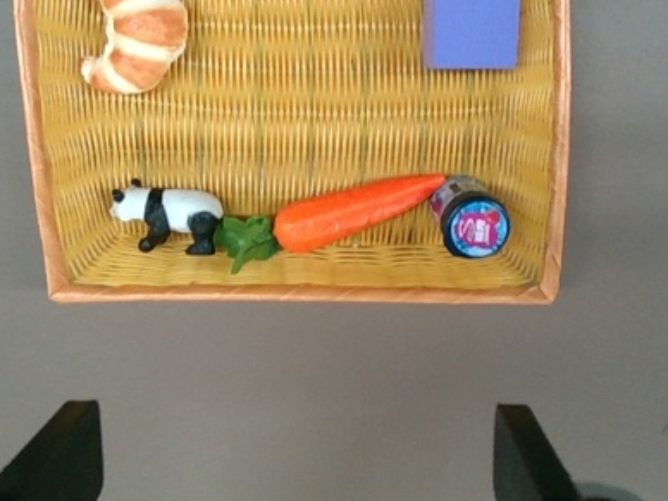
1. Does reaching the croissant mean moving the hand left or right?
That's left.
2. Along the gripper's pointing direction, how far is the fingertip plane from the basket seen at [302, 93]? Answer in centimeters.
39.2 cm ahead.
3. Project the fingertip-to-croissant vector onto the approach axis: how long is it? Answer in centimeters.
Around 33.7 cm to go.
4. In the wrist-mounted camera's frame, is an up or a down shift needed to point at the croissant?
It's up.
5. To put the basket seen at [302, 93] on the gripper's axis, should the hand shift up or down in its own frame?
You'd move up.
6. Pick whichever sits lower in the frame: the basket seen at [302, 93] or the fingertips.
The fingertips are lower in the frame.
